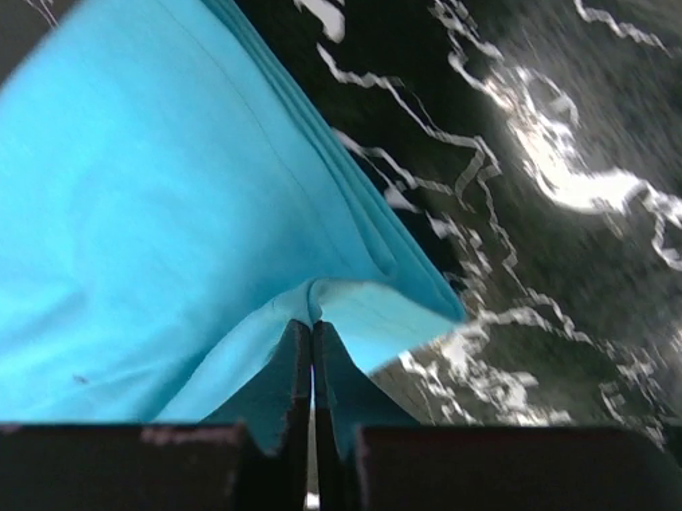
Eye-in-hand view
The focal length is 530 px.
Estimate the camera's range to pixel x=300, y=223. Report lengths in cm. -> Approx. 20.5 centimetres
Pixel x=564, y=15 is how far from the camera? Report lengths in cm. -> Approx. 16.3 centimetres
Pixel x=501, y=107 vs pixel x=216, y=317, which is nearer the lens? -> Pixel x=501, y=107
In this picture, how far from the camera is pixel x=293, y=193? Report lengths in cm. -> Approx. 20.0 centimetres
